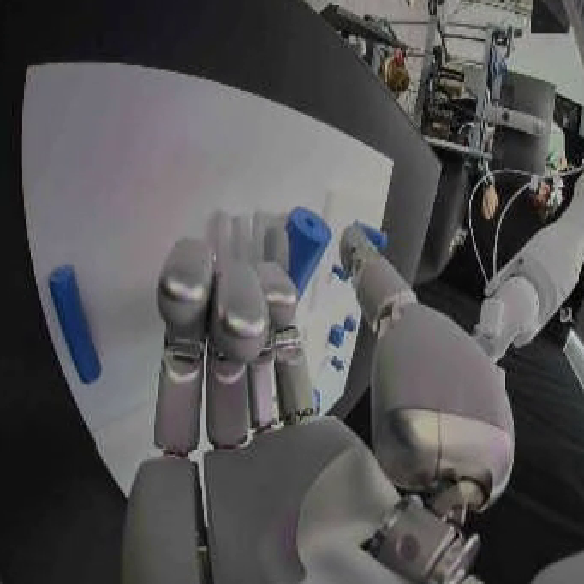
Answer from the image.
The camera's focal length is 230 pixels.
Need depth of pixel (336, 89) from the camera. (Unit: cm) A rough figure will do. 18 cm
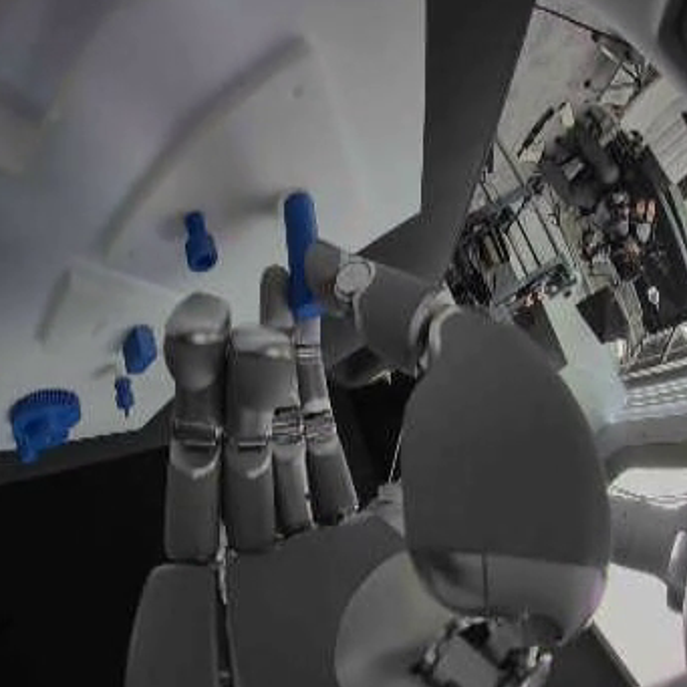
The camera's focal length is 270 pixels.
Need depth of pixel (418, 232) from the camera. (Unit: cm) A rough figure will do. 26 cm
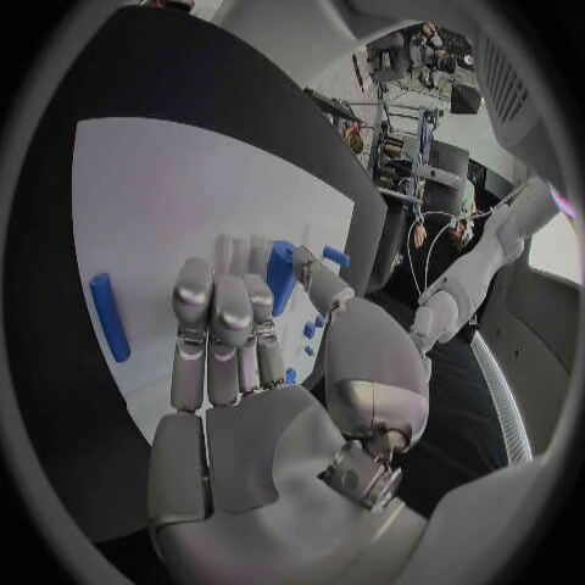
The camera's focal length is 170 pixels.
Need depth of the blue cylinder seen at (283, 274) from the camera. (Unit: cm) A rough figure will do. 16 cm
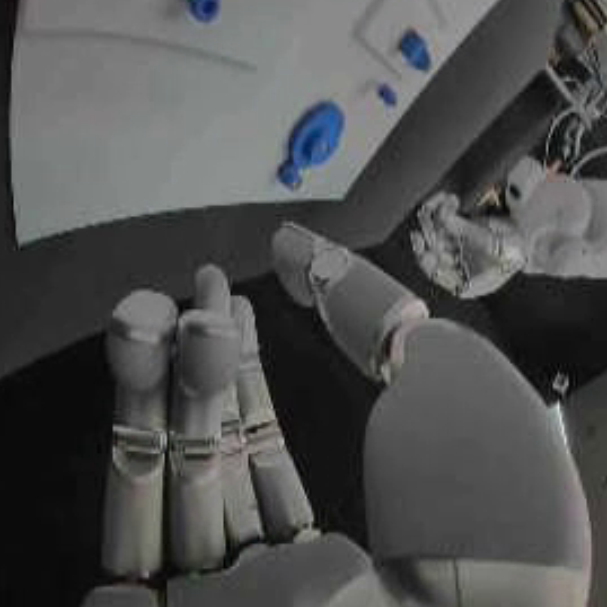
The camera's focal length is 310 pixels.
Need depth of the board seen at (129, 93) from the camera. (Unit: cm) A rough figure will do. 14 cm
